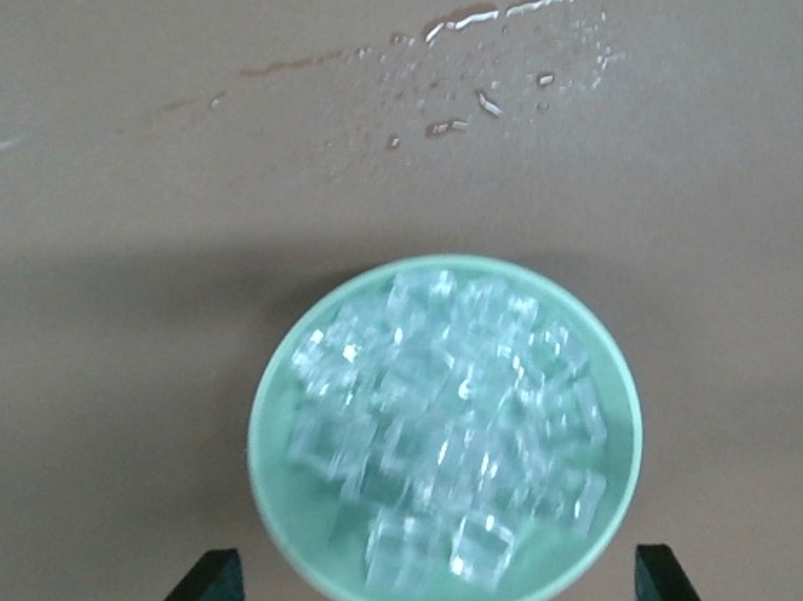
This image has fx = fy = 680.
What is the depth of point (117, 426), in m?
0.27
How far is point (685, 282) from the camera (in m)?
0.28
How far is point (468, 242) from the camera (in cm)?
27.1
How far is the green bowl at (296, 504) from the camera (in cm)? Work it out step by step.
Actual size ≈ 13.5 cm
Edge pixels: (249, 442), (642, 442)
Apparent size = 642 − 249 = 393 px
Distance = focal length × actual size ÷ apparent size = 680 × 13.5 ÷ 393 = 23.4 cm
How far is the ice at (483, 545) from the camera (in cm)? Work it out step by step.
Actual size ≈ 2.7 cm
Edge pixels: (471, 582), (494, 514)
Apparent size = √((494 − 471)² + (582 − 514)²) = 72 px
Distance = focal length × actual size ÷ apparent size = 680 × 2.7 ÷ 72 = 25.5 cm
